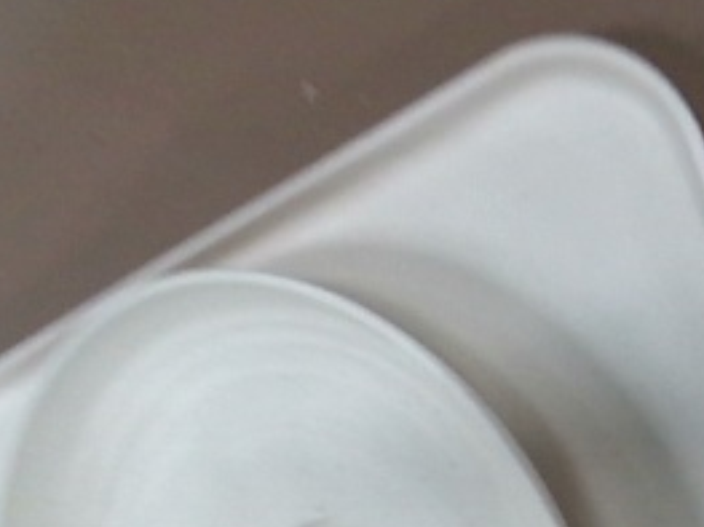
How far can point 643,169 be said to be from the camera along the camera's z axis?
214 mm

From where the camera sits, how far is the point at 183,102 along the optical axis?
296 mm

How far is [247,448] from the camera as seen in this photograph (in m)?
0.285

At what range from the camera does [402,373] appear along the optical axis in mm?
253

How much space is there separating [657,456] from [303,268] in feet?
0.340

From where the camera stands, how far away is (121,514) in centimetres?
31.7

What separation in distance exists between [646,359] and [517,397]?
32 millimetres

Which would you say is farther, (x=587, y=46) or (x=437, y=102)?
(x=437, y=102)

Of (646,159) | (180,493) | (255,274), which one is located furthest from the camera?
(180,493)

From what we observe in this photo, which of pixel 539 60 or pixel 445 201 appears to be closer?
pixel 539 60

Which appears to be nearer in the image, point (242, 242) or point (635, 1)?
point (635, 1)

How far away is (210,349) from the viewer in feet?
0.949

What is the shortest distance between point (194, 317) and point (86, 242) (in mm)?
54

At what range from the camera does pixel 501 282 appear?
0.235 m

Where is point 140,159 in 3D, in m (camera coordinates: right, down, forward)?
(-0.060, -0.029, 0.307)

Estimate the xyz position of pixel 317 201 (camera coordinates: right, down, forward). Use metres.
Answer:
(-0.008, -0.015, 0.265)

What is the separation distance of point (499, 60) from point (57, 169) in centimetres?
15.9

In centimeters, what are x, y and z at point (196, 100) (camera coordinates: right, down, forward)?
(-4.2, -4.4, 29.3)

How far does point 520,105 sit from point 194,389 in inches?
4.94

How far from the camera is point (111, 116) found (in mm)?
314

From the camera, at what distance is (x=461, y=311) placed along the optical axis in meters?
0.241

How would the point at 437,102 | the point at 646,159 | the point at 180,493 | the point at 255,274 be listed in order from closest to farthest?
the point at 646,159 < the point at 437,102 < the point at 255,274 < the point at 180,493

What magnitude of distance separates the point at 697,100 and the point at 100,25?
18.1 cm
